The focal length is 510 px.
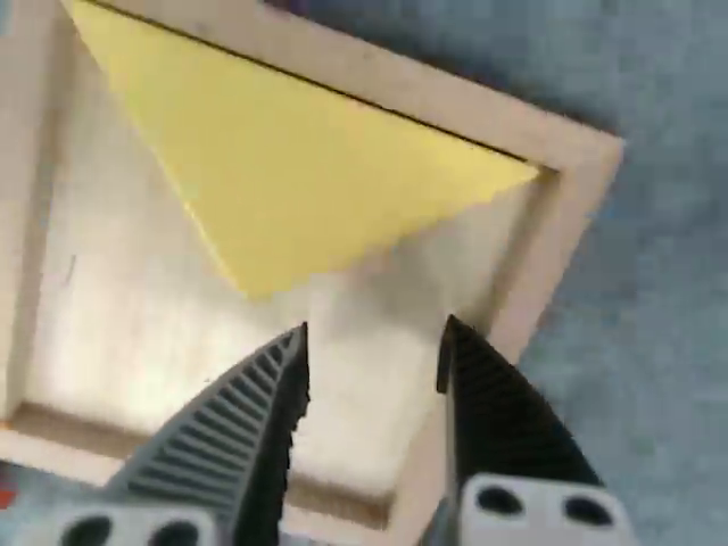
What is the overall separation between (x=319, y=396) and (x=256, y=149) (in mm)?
64

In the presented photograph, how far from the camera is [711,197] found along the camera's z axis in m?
0.11

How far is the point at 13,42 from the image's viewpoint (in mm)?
105

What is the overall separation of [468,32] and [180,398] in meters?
0.11

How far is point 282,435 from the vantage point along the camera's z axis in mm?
100

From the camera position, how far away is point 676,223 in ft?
0.38

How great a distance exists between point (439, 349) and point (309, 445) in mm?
45

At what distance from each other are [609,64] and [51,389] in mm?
153

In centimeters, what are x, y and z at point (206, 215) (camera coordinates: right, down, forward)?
(-3.4, -1.2, 11.1)

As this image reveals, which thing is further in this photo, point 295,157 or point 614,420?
point 614,420

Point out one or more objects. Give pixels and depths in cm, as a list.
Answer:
- square wooden tray [570, 226]: 11.1 cm
- yellow triangle [284, 171]: 10.8 cm

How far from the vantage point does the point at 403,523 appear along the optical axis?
0.475 feet

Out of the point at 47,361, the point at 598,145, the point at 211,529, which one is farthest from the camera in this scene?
the point at 47,361

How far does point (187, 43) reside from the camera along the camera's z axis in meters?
0.10

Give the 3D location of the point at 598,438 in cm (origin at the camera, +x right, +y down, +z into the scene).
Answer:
(6.2, 4.3, 13.5)

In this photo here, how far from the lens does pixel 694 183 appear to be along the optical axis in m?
0.11

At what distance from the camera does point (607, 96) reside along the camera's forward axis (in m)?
0.11

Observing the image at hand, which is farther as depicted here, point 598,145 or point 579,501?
point 598,145
